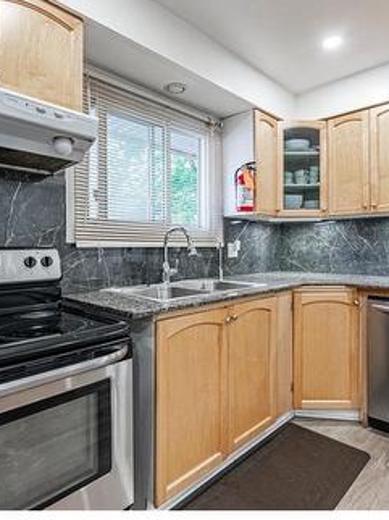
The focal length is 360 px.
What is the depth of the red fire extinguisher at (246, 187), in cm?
253.1
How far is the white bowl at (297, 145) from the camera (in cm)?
280.9
